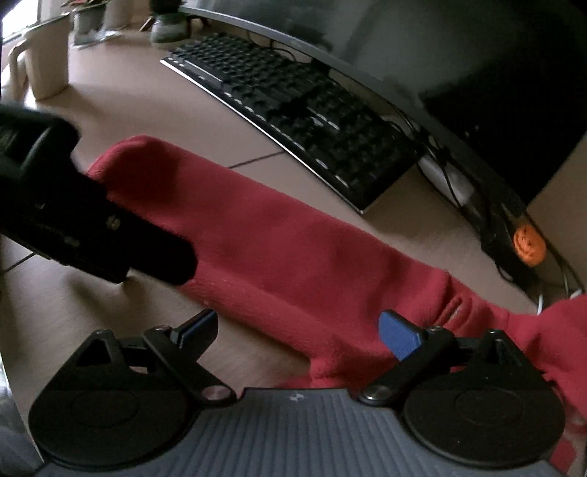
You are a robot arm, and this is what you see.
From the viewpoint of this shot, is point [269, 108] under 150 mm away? no
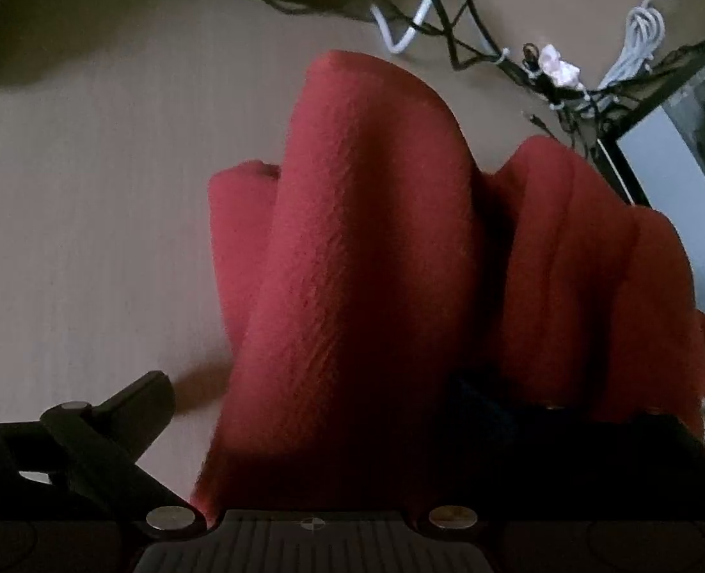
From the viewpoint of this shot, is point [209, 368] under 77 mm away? no
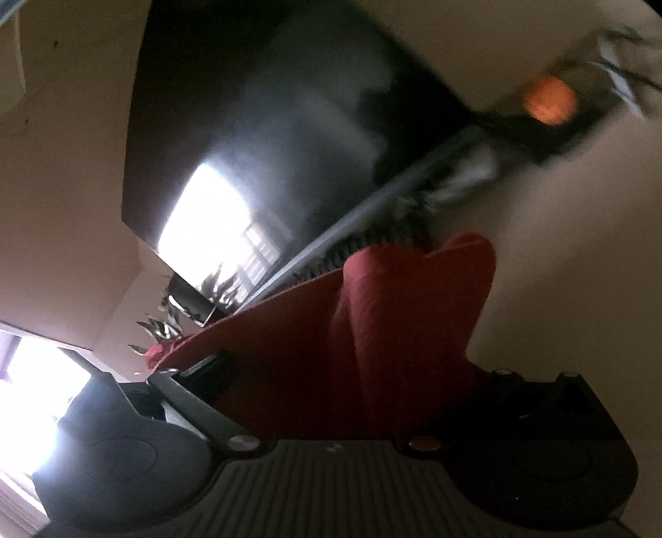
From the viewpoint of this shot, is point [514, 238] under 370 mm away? yes
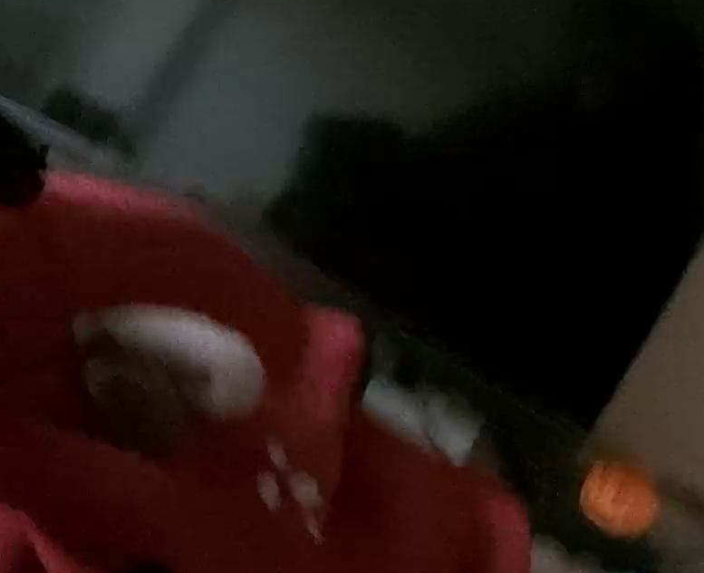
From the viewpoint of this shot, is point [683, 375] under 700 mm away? yes
